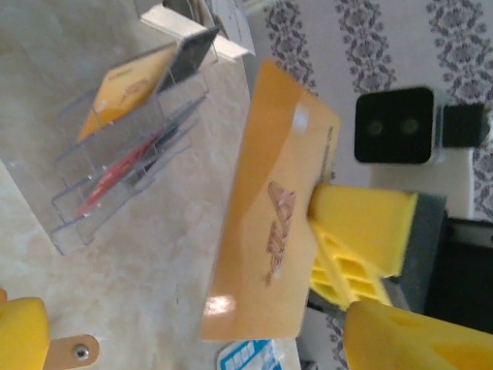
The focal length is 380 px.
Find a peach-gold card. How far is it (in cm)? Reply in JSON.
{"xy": [256, 300], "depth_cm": 11.8}
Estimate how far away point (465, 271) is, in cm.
16.8
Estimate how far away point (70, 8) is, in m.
0.353
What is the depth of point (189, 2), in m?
0.475
